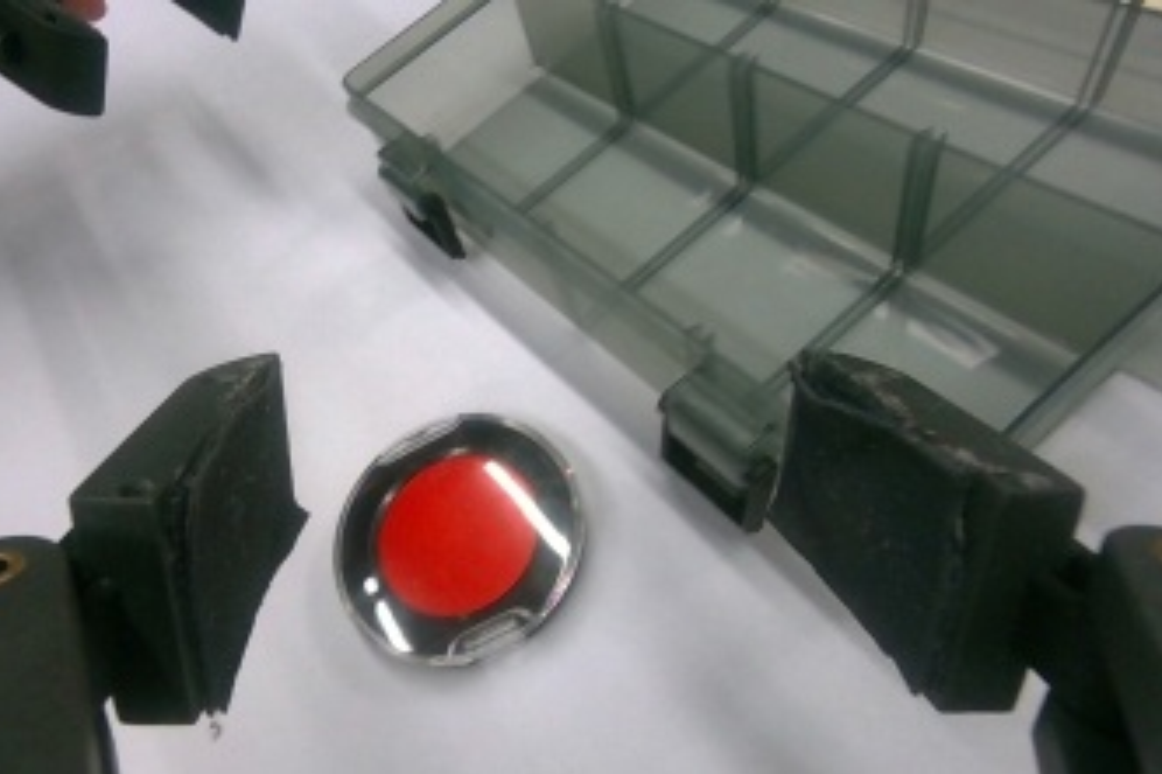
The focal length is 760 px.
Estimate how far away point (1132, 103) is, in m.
0.178
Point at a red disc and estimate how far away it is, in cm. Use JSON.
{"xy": [460, 537], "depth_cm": 17.8}
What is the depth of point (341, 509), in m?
0.201
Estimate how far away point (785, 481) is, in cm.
10.0
